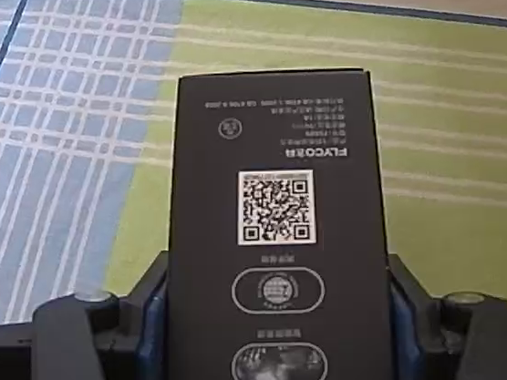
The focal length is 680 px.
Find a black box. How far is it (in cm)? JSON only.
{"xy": [282, 363], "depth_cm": 11.4}
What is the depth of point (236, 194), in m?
0.130
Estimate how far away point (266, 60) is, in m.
0.249
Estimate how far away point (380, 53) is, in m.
0.246
